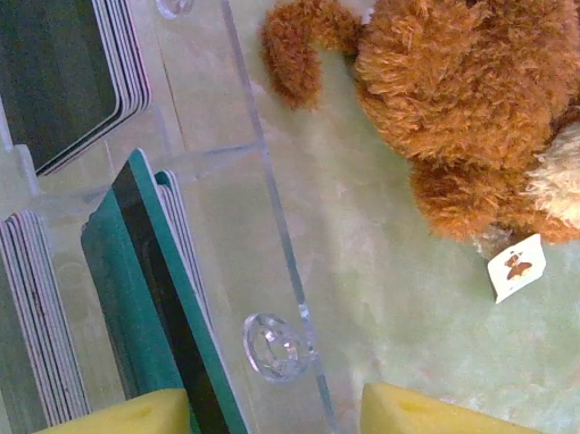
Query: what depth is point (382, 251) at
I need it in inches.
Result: 10
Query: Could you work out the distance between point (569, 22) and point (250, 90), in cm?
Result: 14
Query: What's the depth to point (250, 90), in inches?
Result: 8
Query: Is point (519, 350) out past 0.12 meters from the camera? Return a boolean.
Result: True
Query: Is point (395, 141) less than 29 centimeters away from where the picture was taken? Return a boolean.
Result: True
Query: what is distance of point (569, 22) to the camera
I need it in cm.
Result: 19
